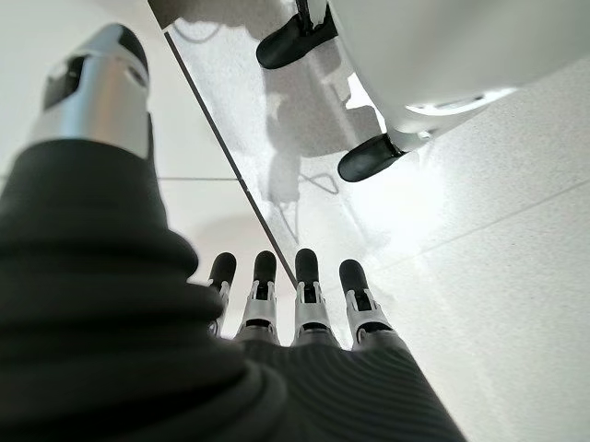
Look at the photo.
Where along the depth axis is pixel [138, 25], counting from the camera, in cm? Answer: 47.0
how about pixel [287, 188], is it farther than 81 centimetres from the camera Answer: No.
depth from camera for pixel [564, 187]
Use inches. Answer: 18.6
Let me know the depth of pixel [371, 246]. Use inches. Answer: 21.4
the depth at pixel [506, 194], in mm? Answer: 487
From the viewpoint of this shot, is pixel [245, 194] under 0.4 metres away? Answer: No.
